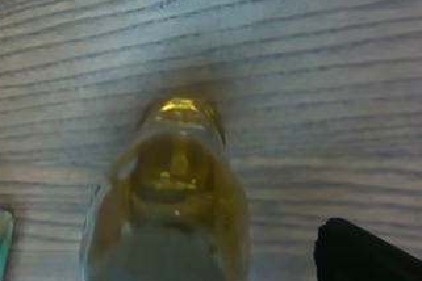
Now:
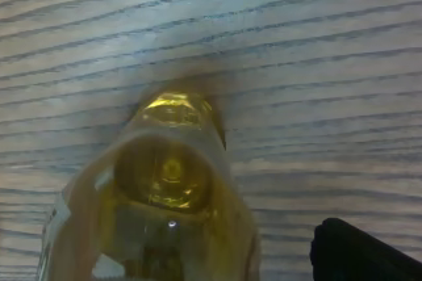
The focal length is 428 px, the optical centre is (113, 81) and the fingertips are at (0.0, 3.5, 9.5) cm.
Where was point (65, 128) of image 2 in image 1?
[84, 128]
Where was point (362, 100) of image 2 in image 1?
[343, 105]
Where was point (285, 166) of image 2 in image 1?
[277, 161]
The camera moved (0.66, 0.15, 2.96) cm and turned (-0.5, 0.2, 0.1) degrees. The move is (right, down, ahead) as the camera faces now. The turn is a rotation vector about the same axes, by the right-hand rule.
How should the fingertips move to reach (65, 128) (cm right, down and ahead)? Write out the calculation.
Match in image 1: (84, 128)
Lens distortion: small
Corrected for the turn = (84, 128) rotated by (0.5, -0.2, -0.1) degrees = (83, 124)
Shift in x = 83 - 65 = 18 px
Pixels from centre = 83 - 113 = -30 px
Depth = (focal length × move right - pixels from centre × move ahead) / shift = (428 × 0.66 - (-30) × 2.96) / 18 = (282.48 - (-88.8)) / 18 = 371.28 / 18 = 20.6 cm
Right of the camera = (x - centre x) × depth / focal length = (65 - 113) × 20.6 / 428 = -2.3 cm
Down from the camera = (y - centre y) × depth / focal length = (128 - 81) × 20.6 / 428 = 2.3 cm
Offset = (right, down, depth) - fingertips = (-2.3, 2.3, 20.6) - (0.0, 3.5, 9.5) = (-2.3, -1.2, 11.1) cm
Between the fingers? no
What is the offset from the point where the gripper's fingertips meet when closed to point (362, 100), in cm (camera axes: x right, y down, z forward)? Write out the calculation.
Match in image 1: (343, 105)
Lens distortion: small
Corrected for the turn = (343, 105) rotated by (0.5, -0.2, -0.1) degrees = (341, 101)
Shift in x = 341 - 362 = -21 px
Pixels from centre = 341 - 113 = 228 px
Depth = (focal length × move right - pixels from centre × move ahead) / shift = (428 × 0.66 - 228 × 2.96) / (-21) = (282.48 - 674.88) / (-21) = -392.4 / (-21) = 18.7 cm
Right of the camera = (x - centre x) × depth / focal length = (362 - 113) × 18.7 / 428 = 10.9 cm
Down from the camera = (y - centre y) × depth / focal length = (100 - 81) × 18.7 / 428 = 0.8 cm
Offset = (right, down, depth) - fingertips = (10.9, 0.8, 18.7) - (0.0, 3.5, 9.5) = (10.9, -2.7, 9.2) cm
Between the fingers? no
